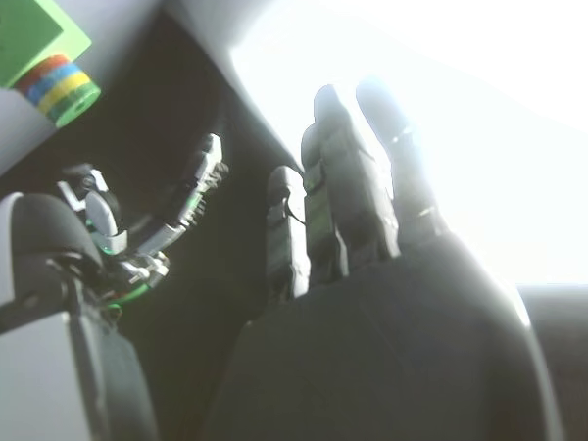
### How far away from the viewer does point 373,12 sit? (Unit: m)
0.443 meters

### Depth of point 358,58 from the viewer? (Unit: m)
0.484 meters

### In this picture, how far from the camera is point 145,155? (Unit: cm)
85.0 centimeters

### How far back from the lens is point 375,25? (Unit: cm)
45.1 centimeters

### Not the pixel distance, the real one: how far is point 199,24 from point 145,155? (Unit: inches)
15.8 inches

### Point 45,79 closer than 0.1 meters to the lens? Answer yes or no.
no

